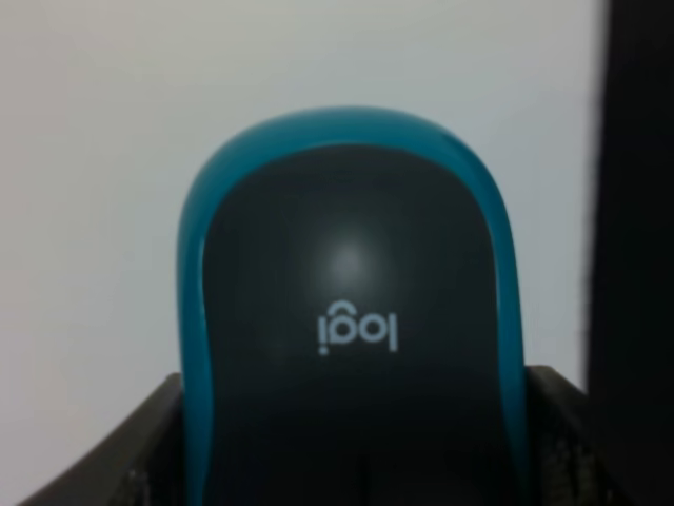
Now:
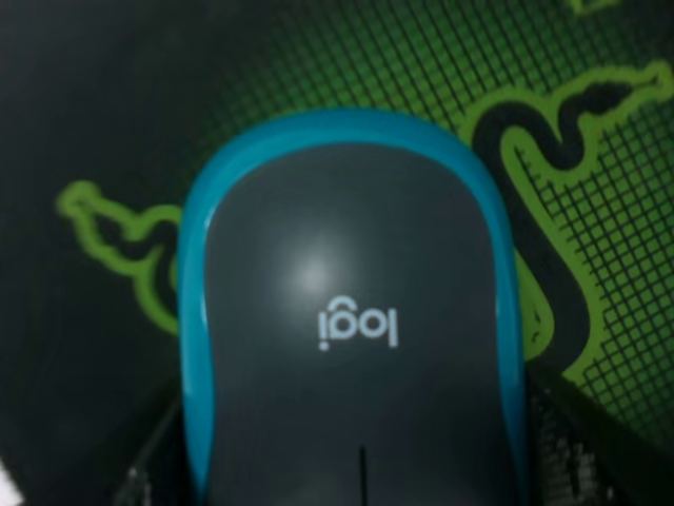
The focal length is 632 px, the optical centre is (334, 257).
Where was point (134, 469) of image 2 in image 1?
on the gripper
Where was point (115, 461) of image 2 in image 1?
on the gripper
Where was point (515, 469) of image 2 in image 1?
on the gripper
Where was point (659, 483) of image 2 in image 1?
on the gripper
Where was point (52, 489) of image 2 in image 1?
on the gripper
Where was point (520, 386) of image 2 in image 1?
on the gripper
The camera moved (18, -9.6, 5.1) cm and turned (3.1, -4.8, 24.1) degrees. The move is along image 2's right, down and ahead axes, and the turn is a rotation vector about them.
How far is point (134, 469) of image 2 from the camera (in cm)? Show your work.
In image 1: it moves with the camera, so can't triangulate
Estimated depth ≈ 8.6 cm
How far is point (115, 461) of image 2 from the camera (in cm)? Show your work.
In image 1: it moves with the camera, so can't triangulate
Estimated depth ≈ 8.7 cm
